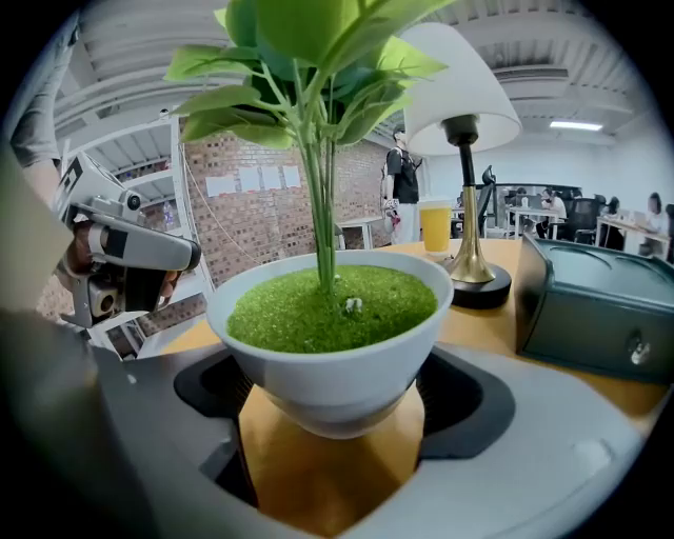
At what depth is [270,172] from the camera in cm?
170.5

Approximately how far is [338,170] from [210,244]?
7.027ft

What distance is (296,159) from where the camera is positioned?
189.8 cm

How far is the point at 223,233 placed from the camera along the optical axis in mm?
1487

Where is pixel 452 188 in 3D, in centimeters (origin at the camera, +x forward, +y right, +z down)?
(365.6, 328.6, -216.2)

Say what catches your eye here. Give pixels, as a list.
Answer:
- white bowl [328, 337]

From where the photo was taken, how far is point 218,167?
1315 millimetres

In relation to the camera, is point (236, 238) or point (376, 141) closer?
point (236, 238)

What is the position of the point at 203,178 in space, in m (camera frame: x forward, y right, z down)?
(1.242, -1.361, -0.900)

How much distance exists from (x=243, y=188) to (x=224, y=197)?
233 millimetres

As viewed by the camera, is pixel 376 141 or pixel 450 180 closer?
pixel 376 141

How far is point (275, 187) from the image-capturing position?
179.0 centimetres

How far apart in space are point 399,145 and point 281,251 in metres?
1.85

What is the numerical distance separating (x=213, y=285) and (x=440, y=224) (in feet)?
6.42

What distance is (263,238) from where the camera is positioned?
1795 mm

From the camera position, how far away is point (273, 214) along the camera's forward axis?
1827 mm

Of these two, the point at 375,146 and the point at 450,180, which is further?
the point at 450,180

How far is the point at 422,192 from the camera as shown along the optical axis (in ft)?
13.55
